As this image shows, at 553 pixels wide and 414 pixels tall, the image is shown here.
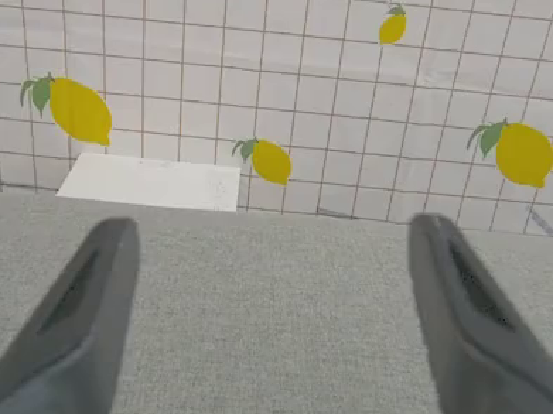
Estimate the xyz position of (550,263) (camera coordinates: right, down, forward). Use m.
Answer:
(0.157, 0.032, 0.408)

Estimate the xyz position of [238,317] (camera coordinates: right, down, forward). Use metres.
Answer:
(-0.019, 0.052, 0.333)

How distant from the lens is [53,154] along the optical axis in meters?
0.94

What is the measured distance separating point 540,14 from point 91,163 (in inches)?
23.55

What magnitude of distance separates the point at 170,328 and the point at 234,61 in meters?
0.61

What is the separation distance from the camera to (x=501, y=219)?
0.98 metres

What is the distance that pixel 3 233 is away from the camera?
1.267 ft

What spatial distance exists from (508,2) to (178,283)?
2.146 ft

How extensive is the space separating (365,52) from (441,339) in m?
0.80

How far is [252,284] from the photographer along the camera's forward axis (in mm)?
359

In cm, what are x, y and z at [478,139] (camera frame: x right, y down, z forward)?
(26.6, -9.1, 93.1)

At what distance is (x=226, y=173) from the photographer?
36.92 inches

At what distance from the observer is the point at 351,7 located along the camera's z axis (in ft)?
2.77

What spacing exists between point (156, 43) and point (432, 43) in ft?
1.12

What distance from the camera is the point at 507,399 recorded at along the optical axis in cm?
9.4

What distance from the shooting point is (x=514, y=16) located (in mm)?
849

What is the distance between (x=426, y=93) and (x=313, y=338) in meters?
0.64

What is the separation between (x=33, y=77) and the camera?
884 mm
